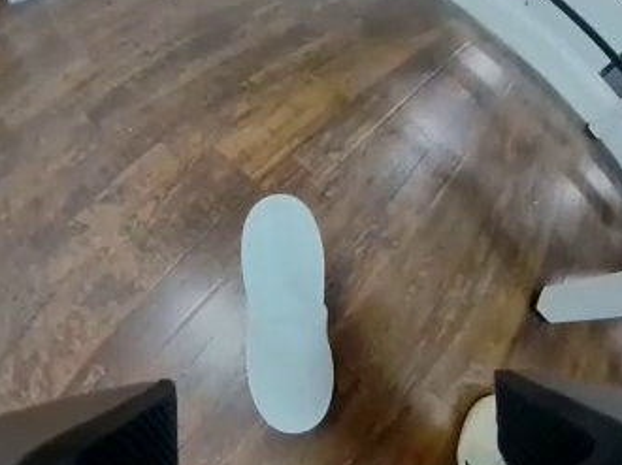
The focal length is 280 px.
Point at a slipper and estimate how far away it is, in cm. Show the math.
Position in the image: (287, 311)
Endpoints: (245, 316), (326, 312)
Apparent size = sqrt((326 - 245)^2 + (316 - 312)^2) = 81 px
True size: about 11.2 cm
Distance from the camera = focal length * true size / apparent size = 280 * 11.2 / 81 = 38.7 cm
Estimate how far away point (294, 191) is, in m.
0.451
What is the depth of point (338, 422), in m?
0.366
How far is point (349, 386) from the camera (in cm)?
38.4
